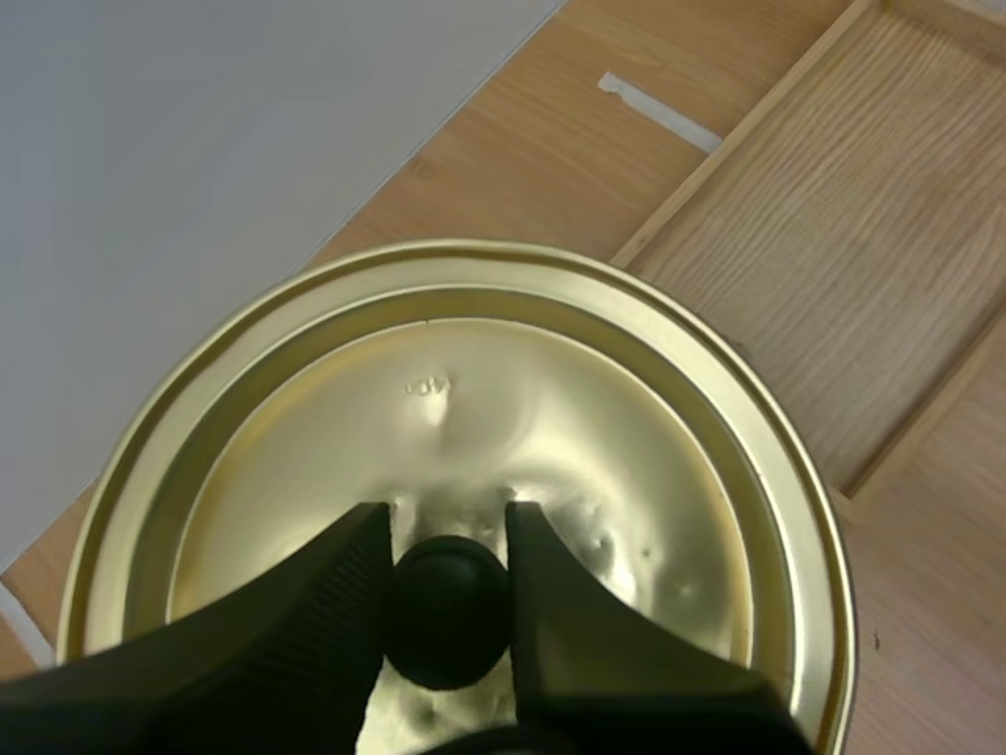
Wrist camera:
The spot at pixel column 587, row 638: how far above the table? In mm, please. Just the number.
231

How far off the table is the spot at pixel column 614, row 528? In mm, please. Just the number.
159

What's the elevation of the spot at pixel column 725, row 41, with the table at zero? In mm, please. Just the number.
0

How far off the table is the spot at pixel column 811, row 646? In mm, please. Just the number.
159

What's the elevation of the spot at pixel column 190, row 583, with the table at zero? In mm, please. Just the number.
170

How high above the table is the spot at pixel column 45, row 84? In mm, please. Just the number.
0

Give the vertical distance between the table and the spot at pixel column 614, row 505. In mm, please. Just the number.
160

